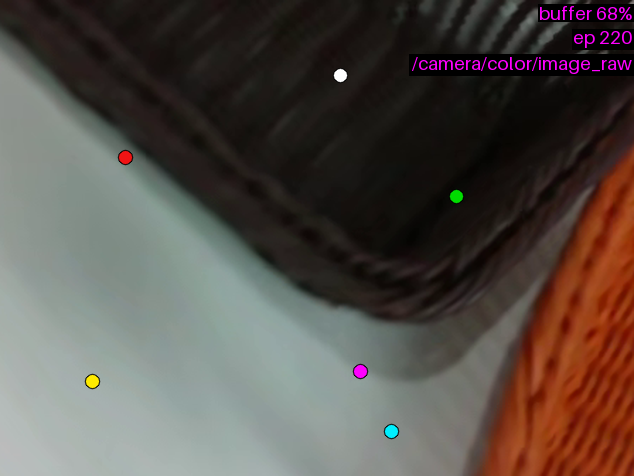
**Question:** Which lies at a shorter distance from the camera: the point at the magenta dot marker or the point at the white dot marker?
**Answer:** point at the magenta dot marker

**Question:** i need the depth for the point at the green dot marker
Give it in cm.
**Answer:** 36.5

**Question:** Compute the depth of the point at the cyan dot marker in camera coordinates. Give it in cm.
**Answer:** 32.0

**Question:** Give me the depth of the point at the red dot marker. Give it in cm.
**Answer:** 33.7

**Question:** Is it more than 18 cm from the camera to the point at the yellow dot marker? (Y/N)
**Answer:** Y

